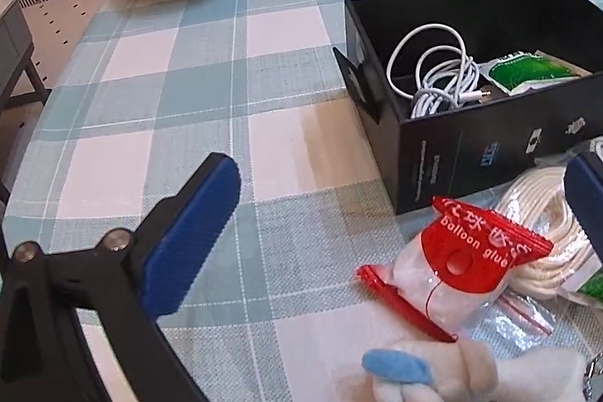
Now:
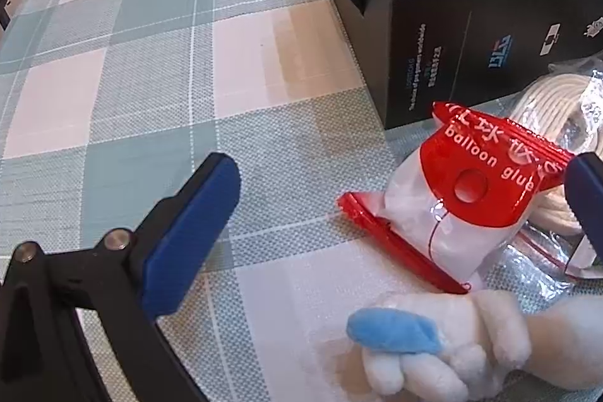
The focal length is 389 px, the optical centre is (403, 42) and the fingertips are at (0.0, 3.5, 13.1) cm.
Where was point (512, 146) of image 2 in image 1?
[491, 233]
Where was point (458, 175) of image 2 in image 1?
[449, 254]
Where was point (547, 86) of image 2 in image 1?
[530, 179]
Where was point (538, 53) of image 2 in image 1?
[524, 151]
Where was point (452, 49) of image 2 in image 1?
[448, 156]
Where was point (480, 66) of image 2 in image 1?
[473, 165]
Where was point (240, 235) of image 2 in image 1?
[277, 294]
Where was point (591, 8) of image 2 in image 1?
[572, 111]
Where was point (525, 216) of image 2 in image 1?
[504, 285]
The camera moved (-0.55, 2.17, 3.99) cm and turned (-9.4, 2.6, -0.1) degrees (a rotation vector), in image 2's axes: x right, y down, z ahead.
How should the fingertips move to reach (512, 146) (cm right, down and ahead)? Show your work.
Match in image 1: (491, 233)
Lens distortion: too large to triangulate
Estimated depth ~ 12.3 cm
Right of the camera ~ 3.6 cm
Down from the camera ~ 3.5 cm
Offset = (right, down, depth) - fingertips = (3.6, 3.5, 12.3) - (0.0, 3.5, 13.1) = (3.6, 0.0, -0.8) cm
Would closing now pinch that exact spot? maybe
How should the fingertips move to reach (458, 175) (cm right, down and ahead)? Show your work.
Match in image 1: (449, 254)
Lens distortion: too large to triangulate
Estimated depth ~ 12.6 cm
Right of the camera ~ 1.9 cm
Down from the camera ~ 4.5 cm
Offset = (right, down, depth) - fingertips = (1.9, 4.5, 12.6) - (0.0, 3.5, 13.1) = (1.9, 1.0, -0.5) cm
Would closing now pinch that exact spot? yes
